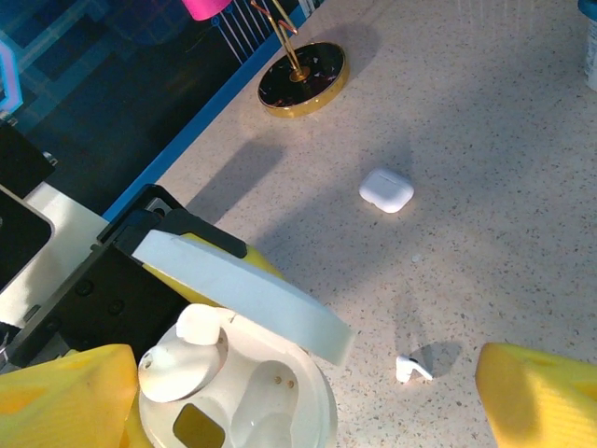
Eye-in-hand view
If the robot picked up the small white earbud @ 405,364, would it need to carry it left or right to reach the lid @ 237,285? left
Is the small white case @ 384,189 too wide to go between the gripper's fingers at their full opening of 4 inches? No
quick one: does the small white case @ 384,189 move right or left to get to the lid? left
With respect to the lid, where is the small white case @ 384,189 in depth from the camera: farther or closer? farther
